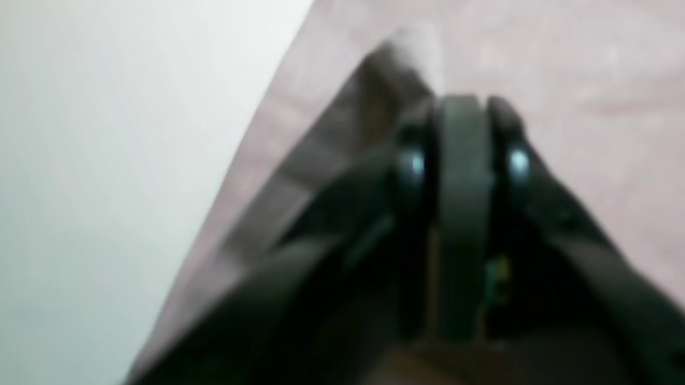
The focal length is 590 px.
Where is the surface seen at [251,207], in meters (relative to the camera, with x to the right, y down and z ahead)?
(-0.030, 0.005, 0.214)

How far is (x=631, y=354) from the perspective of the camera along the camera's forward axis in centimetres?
6.0

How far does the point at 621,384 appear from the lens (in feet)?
0.204

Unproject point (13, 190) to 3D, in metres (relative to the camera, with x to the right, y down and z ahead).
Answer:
(-0.108, -0.001, 0.218)

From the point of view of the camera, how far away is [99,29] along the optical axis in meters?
0.232

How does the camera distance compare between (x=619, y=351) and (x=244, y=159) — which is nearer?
(x=619, y=351)

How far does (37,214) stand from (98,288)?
33mm

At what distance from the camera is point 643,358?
2.30 inches

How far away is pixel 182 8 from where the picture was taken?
23.3 cm

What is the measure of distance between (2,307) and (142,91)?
3.26 inches

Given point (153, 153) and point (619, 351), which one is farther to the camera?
point (153, 153)

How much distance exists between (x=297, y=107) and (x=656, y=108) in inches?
5.71

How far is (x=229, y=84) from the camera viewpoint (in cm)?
22.6

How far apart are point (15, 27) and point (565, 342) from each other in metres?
0.228

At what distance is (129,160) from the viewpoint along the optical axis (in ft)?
0.722

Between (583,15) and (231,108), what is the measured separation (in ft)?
0.483

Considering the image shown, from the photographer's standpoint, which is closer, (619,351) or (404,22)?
(619,351)

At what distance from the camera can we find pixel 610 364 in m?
0.065

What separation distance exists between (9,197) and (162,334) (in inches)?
2.78

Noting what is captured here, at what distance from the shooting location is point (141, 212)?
0.707 feet

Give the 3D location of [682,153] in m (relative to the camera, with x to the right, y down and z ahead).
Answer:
(0.139, -0.016, 0.218)
